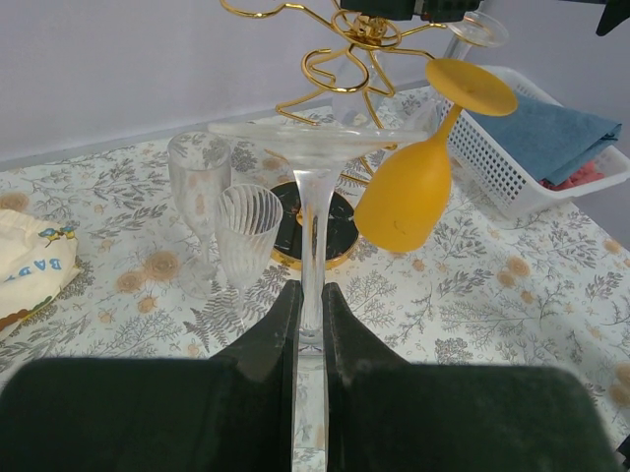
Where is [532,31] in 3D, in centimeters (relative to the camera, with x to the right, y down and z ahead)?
(43.7, -42.6, 76.9)

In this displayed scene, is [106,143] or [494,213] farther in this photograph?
[494,213]

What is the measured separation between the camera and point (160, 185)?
56.6 centimetres

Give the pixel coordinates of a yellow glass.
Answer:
(404, 197)

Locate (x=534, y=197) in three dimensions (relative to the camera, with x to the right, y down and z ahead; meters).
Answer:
(0.334, -0.068, 0.585)

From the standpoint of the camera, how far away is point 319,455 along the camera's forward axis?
394 mm

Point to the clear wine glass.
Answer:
(313, 217)

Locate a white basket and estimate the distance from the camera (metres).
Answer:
(497,162), 0.622 metres

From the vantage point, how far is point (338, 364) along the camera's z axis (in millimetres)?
71

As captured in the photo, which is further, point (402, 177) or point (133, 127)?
point (133, 127)

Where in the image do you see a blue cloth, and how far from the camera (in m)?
[551, 133], 0.678 m

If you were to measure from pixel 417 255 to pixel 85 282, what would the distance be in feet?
1.477

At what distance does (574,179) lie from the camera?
2.215ft

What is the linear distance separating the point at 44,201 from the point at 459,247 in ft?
1.988

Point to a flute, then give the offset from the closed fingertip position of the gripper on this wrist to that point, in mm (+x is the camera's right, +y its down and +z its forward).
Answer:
[197,182], offset (-97, -68, 173)

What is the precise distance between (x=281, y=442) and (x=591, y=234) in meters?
0.810

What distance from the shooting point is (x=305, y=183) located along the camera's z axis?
125mm

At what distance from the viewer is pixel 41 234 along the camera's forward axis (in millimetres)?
435

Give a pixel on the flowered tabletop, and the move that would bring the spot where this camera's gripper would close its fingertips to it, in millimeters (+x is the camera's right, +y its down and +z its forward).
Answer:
(472, 324), offset (219, 97, 377)

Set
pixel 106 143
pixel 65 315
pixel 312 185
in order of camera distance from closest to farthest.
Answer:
pixel 312 185 < pixel 65 315 < pixel 106 143

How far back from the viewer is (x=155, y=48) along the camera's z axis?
544 mm

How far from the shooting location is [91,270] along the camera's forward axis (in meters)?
0.464

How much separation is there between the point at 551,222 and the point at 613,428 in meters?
0.351
